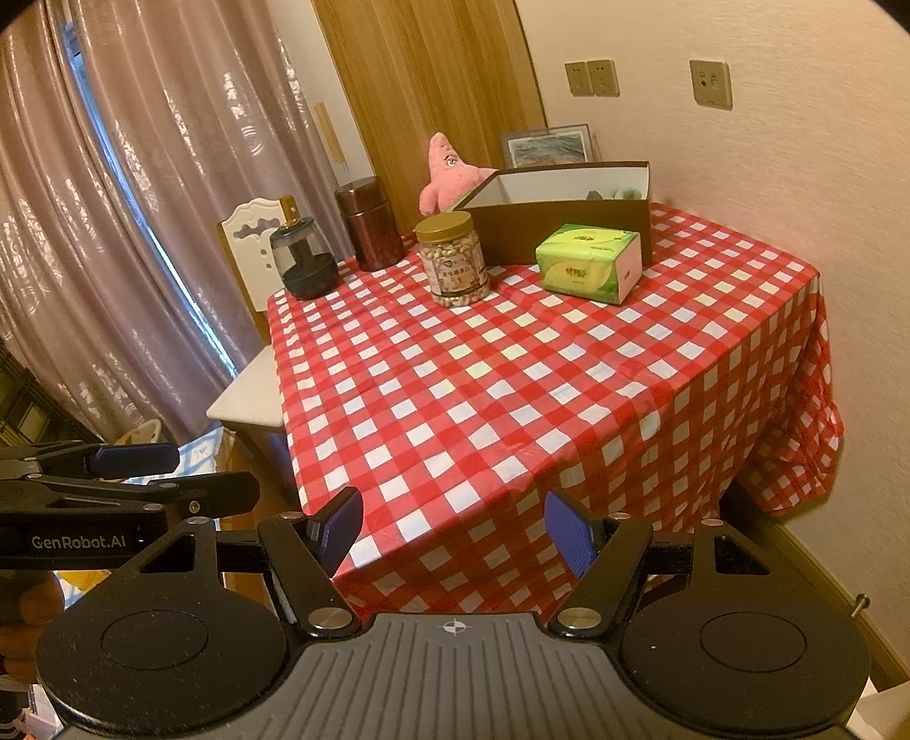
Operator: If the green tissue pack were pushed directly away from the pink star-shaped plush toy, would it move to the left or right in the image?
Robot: right
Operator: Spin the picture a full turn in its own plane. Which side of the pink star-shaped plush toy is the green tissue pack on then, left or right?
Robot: right
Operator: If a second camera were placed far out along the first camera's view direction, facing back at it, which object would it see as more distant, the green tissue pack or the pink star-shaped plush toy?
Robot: the green tissue pack
